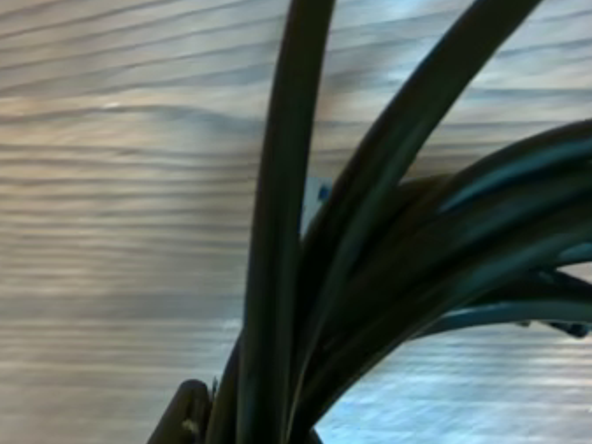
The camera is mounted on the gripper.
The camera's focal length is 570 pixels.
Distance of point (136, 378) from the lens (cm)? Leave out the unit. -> 21.5
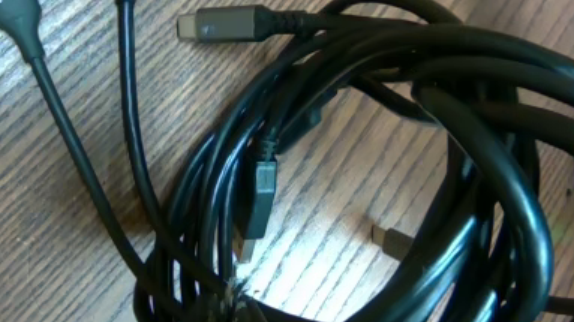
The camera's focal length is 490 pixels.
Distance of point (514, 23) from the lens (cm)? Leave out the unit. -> 23.7
